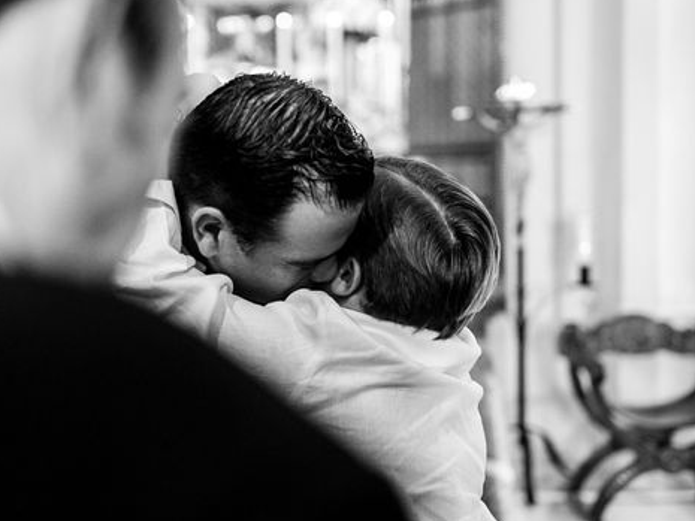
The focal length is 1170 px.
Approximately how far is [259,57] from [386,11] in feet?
3.31

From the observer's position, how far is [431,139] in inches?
377

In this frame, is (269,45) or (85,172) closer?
(85,172)

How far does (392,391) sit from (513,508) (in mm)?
4103

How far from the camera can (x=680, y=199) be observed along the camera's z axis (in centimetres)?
585

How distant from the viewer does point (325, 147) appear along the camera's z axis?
119cm

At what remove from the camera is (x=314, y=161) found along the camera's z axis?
119 cm

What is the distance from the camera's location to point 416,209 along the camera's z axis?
1353 millimetres

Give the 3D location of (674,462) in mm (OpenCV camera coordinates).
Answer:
(1406, 868, 5065)

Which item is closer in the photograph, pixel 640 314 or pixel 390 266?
pixel 390 266

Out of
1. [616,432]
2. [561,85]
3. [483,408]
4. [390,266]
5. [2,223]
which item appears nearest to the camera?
[2,223]

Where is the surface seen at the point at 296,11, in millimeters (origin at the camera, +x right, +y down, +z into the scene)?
(-382, -1872, 8743)

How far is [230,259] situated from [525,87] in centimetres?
463

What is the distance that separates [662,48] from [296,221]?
4991 millimetres

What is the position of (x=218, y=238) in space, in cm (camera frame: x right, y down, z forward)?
(-14, -2, 124)

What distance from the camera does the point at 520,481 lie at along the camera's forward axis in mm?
5554

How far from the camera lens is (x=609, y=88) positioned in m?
6.66

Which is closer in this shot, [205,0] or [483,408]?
[483,408]

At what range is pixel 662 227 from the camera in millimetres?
5897

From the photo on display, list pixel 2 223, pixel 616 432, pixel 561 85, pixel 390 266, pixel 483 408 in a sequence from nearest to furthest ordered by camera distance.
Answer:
pixel 2 223 → pixel 390 266 → pixel 483 408 → pixel 616 432 → pixel 561 85

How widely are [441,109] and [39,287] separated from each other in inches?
365

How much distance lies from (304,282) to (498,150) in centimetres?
802

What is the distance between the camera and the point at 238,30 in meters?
8.75
